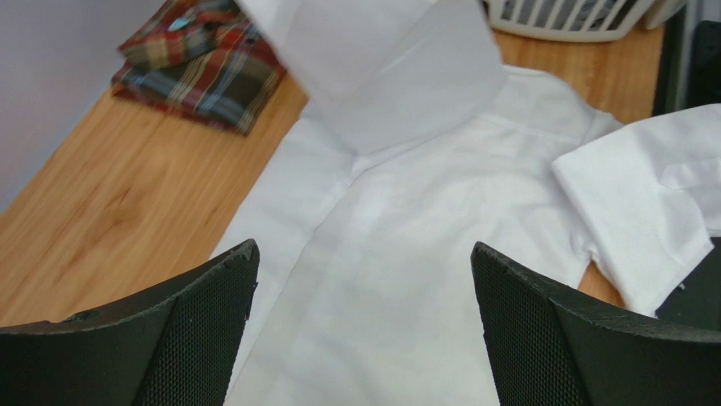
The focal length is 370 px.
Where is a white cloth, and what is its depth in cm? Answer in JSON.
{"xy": [639, 178], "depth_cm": 38.4}
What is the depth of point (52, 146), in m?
0.491
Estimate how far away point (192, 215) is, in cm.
43.1
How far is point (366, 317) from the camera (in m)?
0.365
